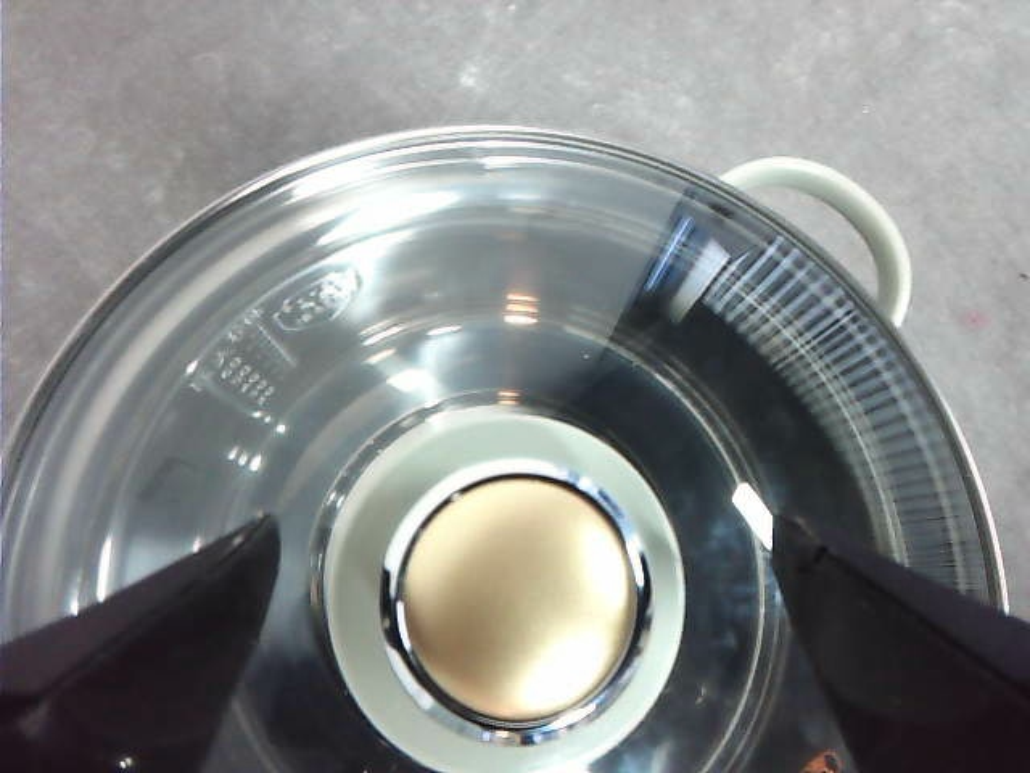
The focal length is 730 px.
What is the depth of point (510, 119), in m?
0.35
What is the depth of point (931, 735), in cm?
9.0
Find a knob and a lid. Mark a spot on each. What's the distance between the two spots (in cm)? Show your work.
Knob: at (515, 598), depth ~ 12.9 cm
Lid: at (485, 322), depth ~ 21.9 cm
Difference in the image plane ~ 5.8 cm
Depth difference = 21.9 - 12.9 = 9.0 cm
Total distance = sqrt(difference in the image plane**2 + depth difference**2) = sqrt(5.8**2 + 9.0**2) = 10.7 cm
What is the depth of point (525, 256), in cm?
21.2
